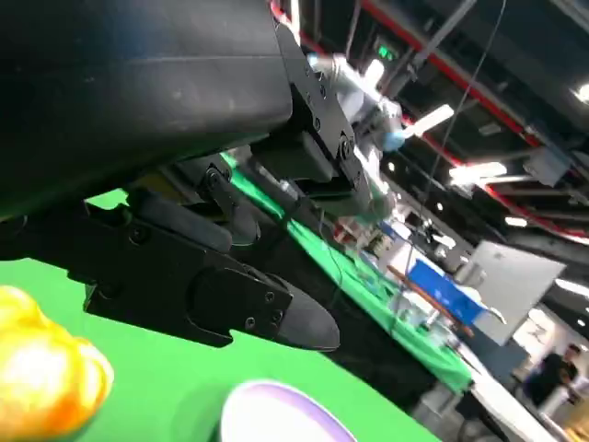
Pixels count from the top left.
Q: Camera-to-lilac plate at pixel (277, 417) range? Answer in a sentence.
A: I'd estimate 0.35 m.
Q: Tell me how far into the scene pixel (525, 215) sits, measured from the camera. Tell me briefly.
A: Depth: 5.73 m.
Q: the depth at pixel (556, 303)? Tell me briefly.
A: Close to 5.45 m.
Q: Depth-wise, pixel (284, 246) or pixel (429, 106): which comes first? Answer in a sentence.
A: Pixel (284, 246) is closer.
